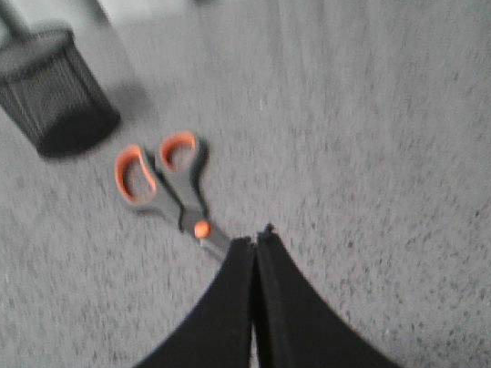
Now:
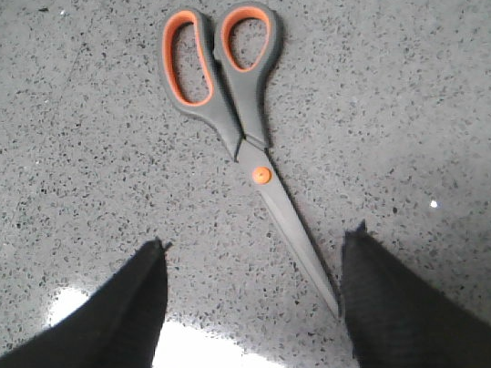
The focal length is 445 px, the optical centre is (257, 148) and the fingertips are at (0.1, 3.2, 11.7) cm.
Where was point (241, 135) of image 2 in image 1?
[182, 209]
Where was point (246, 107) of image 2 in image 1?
[183, 189]
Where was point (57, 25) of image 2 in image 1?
[30, 186]
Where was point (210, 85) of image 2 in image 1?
[154, 184]
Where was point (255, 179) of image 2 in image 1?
[197, 234]
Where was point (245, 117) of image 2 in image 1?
[183, 196]
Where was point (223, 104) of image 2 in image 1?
[165, 193]
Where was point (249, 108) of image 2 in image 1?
[185, 190]
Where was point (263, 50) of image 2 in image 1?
[192, 155]
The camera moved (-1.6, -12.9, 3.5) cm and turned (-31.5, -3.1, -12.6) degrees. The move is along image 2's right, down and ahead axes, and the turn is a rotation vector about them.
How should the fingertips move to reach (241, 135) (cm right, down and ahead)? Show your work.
Same point in image 1: (182, 209)
Lens distortion: small
Without the rotation = (182, 209) rotated by (31.5, 3.1, 12.6) degrees = (218, -62)
Shift in y = -62 - 135 = -197 px
Pixels from centre = -62 - 148 = -210 px
Depth = (focal length × move down - pixels from centre × move ahead) / shift = (445 × (-12.9) - (-210) × 3.5) / (-197) = (-5740.5 - (-735)) / (-197) = -5005.5 / (-197) = 25.4 cm
Right of the camera = (x - centre x) × depth / focal length = (241 - 257) × 25.4 / 445 = -0.9 cm
Down from the camera = (y - centre y) × depth / focal length = (135 - 148) × 25.4 / 445 = -0.7 cm
From the fingertips = (right, down, depth) - fingertips = (-0.9, -0.7, 25.4) - (0.1, 3.2, 11.7) = (-1.0, -3.9, 13.7) cm
Would the fingertips close on that exact spot? no
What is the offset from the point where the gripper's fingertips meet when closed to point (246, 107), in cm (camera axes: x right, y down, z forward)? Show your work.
Same point in image 1: (183, 189)
Lens distortion: small
Without the rotation = (183, 189) rotated by (31.5, 3.1, 12.6) degrees = (222, -86)
Shift in y = -86 - 107 = -193 px
Pixels from centre = -86 - 148 = -234 px
Depth = (focal length × move down - pixels from centre × move ahead) / shift = (445 × (-12.9) - (-234) × 3.5) / (-193) = (-5740.5 - (-819)) / (-193) = -4921.5 / (-193) = 25.5 cm
Right of the camera = (x - centre x) × depth / focal length = (246 - 257) × 25.5 / 445 = -0.6 cm
Down from the camera = (y - centre y) × depth / focal length = (107 - 148) × 25.5 / 445 = -2.3 cm
From the fingertips = (right, down, depth) - fingertips = (-0.6, -2.3, 25.5) - (0.1, 3.2, 11.7) = (-0.7, -5.5, 13.8) cm
Would the fingertips close on that exact spot? no
